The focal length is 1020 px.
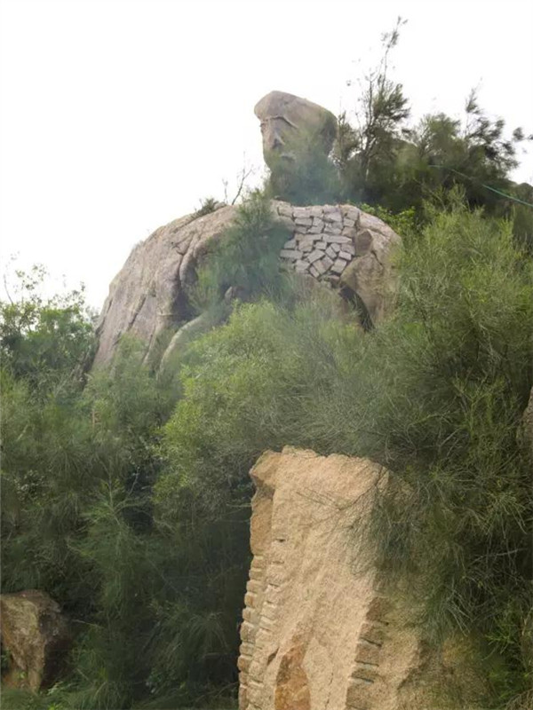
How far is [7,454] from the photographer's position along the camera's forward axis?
59.0 feet

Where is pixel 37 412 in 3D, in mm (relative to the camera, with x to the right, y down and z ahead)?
(-4158, 1042, 18453)

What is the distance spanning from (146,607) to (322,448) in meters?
5.70

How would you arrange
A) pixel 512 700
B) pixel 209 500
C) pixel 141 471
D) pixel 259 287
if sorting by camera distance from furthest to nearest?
pixel 259 287 → pixel 141 471 → pixel 209 500 → pixel 512 700

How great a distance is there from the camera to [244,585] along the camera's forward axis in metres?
15.1

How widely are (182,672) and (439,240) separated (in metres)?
7.36

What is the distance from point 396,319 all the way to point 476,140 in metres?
14.3

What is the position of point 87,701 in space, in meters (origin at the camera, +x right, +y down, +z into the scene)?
(-2.68, 5.19, 15.18)

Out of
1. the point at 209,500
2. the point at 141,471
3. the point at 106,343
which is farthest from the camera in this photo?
the point at 106,343

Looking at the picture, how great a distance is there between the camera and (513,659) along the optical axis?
879 centimetres

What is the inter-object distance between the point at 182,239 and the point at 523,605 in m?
16.2

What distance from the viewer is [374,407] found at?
10.4 m

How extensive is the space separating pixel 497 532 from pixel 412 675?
4.87 ft

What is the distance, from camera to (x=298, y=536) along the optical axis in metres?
11.0

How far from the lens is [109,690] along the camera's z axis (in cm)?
1531

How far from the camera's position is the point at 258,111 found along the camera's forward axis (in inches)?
1075

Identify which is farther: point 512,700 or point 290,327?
point 290,327

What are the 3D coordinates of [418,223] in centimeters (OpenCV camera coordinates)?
(337, -292, 2247)

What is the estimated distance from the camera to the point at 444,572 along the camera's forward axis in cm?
910

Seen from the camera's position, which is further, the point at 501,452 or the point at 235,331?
the point at 235,331

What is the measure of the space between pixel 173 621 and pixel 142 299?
10923mm

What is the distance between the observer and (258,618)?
11.7m

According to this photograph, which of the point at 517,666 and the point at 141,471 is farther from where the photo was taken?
the point at 141,471
